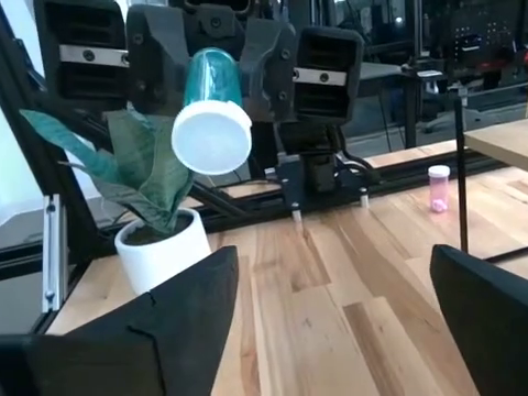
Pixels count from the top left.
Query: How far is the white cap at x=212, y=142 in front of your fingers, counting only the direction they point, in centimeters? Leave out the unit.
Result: 2.4
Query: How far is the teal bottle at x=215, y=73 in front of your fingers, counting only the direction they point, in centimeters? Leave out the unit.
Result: 4.9
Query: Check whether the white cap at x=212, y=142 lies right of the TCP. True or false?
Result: False
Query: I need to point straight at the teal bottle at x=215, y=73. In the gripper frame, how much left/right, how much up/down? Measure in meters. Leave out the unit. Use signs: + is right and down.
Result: -0.046, -0.052
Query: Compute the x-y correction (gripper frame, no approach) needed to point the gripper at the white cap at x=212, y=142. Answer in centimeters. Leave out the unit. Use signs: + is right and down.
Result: -4.2, -3.1
